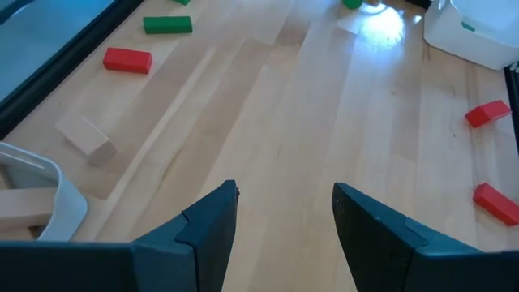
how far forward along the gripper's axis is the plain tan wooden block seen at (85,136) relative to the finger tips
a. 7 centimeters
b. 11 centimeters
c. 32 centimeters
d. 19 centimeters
d.
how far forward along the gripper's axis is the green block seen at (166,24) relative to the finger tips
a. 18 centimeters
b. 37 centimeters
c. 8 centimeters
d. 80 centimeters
b.
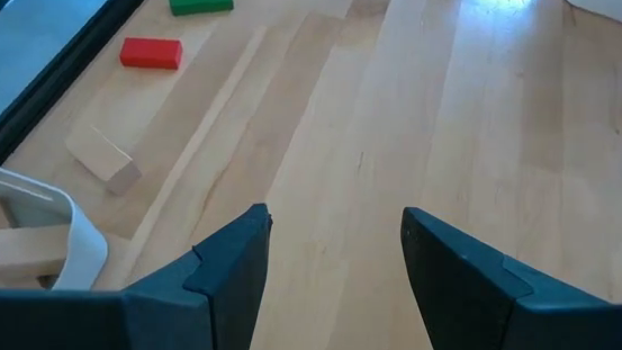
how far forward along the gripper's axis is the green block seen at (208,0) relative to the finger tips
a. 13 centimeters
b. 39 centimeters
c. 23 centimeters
b.
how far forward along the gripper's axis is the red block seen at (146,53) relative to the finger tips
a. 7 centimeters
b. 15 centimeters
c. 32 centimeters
c.
